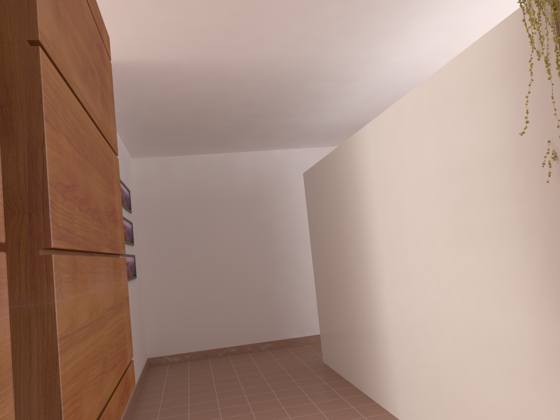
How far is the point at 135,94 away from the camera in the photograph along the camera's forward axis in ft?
12.2

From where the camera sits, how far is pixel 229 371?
200 inches

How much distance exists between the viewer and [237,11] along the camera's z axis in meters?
2.62

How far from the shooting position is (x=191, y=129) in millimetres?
4892

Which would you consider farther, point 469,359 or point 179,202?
point 179,202

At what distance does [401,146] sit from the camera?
286 centimetres

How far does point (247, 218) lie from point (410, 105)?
3.67 metres

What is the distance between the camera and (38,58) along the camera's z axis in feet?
2.59

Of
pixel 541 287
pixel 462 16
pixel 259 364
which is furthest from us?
pixel 259 364

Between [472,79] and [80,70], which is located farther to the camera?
[472,79]

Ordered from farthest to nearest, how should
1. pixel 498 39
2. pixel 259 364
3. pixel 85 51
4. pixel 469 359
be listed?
1. pixel 259 364
2. pixel 469 359
3. pixel 498 39
4. pixel 85 51

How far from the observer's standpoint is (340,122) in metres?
5.22

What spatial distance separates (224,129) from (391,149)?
2441 mm

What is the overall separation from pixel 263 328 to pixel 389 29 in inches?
159

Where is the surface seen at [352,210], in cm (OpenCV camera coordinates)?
(57, 1, 378)

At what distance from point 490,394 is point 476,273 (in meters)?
0.55

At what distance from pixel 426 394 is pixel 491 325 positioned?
2.88ft

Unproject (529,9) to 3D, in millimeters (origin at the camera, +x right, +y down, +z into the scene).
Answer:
(833, -672, 1623)

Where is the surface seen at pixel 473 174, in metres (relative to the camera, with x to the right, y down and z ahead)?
(0.87, -0.16, 2.17)

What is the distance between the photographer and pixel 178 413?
3.85 m

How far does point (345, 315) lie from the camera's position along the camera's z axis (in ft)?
13.7

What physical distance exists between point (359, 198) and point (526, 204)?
5.88 ft

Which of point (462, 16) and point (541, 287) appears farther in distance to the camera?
point (462, 16)
